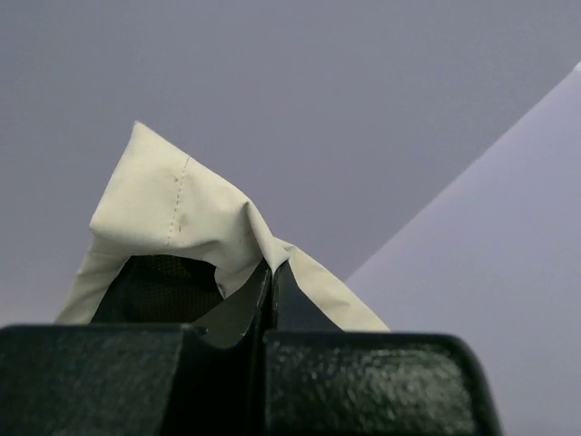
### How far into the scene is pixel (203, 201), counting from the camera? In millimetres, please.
roughly 152 millimetres

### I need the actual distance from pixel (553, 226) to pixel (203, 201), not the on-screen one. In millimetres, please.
roughly 739 millimetres

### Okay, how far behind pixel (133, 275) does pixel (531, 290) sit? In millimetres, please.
roughly 510 millimetres

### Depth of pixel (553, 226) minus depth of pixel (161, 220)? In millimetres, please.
roughly 515 millimetres

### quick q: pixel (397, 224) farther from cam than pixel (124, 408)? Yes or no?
yes

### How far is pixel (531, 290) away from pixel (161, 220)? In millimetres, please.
roughly 757 millimetres

